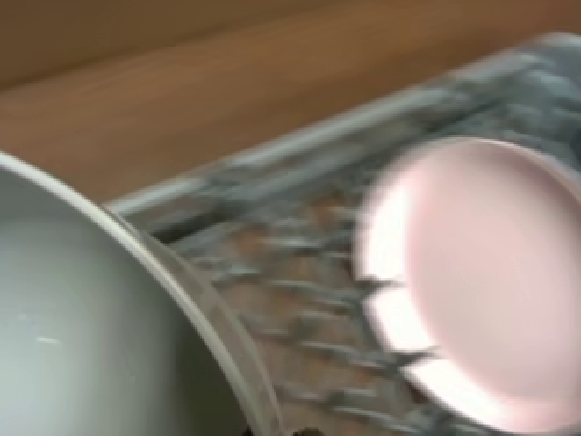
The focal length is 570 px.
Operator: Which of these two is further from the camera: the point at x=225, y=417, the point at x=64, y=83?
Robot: The point at x=64, y=83.
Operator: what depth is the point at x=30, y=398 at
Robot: 11.8 centimeters.
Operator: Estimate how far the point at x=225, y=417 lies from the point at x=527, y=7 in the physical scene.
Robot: 63.0 centimeters.
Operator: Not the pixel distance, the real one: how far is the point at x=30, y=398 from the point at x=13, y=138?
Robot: 39.6 centimeters.
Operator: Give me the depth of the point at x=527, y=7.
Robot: 62.0 centimeters.
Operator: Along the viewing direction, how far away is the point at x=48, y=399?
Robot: 11.9 centimeters.
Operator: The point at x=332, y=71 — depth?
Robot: 54.2 centimeters.
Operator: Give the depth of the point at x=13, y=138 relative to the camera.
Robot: 46.1 centimeters.
